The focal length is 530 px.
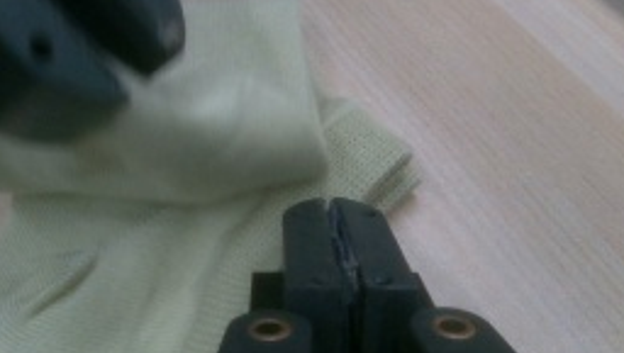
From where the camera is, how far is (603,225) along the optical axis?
12.3cm

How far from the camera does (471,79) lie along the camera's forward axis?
14.7 cm

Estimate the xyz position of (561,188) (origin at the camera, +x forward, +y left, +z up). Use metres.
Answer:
(0.129, -0.059, -0.003)

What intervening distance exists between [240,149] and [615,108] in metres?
0.098

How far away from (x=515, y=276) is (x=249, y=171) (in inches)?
2.45

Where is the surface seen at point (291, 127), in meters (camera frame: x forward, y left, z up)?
(0.109, 0.004, 0.010)

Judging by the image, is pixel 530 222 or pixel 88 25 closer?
pixel 88 25

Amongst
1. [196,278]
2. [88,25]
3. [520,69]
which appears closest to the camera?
[88,25]

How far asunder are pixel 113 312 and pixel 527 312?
0.284ft

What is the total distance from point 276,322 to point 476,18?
127 millimetres

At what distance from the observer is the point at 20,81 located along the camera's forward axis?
2.44 inches

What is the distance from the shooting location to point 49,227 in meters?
0.119

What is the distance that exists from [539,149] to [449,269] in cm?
4.0

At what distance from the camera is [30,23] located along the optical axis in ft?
0.201

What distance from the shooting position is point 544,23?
0.156m

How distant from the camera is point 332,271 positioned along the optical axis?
7.0cm

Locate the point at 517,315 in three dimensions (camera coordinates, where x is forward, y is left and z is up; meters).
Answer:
(0.113, -0.043, -0.030)

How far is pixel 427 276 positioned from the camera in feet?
0.387

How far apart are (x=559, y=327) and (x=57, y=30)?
10.7cm

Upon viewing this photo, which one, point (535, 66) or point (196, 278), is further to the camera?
point (535, 66)

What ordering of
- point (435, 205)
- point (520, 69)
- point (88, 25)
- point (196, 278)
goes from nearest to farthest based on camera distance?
point (88, 25)
point (196, 278)
point (435, 205)
point (520, 69)

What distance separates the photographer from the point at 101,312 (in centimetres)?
10.8

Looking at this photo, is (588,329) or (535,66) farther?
(535,66)
